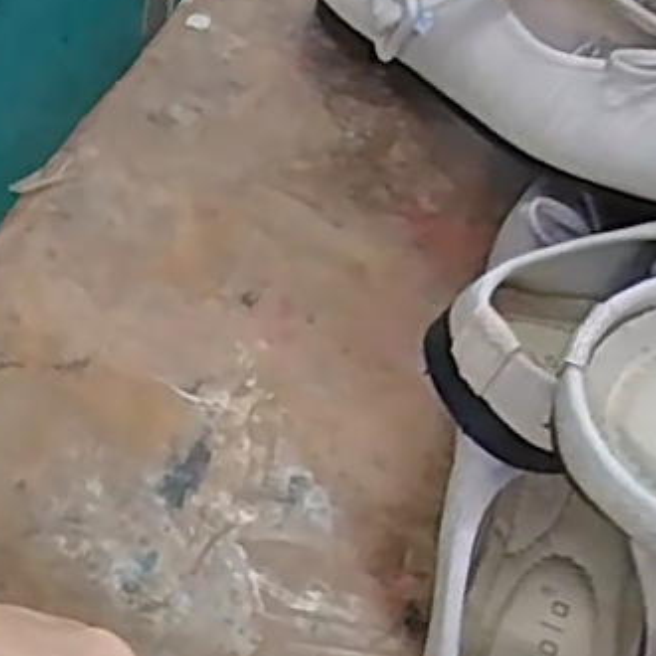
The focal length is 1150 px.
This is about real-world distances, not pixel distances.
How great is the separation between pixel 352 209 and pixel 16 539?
181 mm

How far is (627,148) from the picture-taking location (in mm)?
365

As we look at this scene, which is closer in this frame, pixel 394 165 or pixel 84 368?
pixel 84 368

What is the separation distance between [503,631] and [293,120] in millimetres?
220

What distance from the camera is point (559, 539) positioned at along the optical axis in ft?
1.213

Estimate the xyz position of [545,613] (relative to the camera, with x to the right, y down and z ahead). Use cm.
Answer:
(6.2, 8.3, 35.1)

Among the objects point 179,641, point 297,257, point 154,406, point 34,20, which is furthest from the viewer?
point 34,20

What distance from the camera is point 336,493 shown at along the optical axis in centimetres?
37.8

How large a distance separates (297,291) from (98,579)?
128 mm

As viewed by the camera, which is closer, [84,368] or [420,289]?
[84,368]

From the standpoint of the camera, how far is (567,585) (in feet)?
1.183

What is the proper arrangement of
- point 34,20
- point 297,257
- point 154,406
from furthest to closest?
point 34,20 → point 297,257 → point 154,406

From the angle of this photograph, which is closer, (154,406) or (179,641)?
(179,641)

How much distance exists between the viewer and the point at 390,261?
0.435 m

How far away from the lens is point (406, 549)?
37.0 cm

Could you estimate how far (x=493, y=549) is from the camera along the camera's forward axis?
0.364 m

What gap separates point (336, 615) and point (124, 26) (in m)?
1.249

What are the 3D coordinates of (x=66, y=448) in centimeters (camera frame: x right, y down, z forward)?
(-8.5, 3.9, 36.9)

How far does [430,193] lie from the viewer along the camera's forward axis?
17.97 inches

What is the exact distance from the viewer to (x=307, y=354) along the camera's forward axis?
402mm

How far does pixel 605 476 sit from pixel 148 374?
0.183m

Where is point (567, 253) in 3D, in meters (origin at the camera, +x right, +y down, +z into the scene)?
(0.067, -0.021, 0.337)

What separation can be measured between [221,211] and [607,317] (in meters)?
0.204
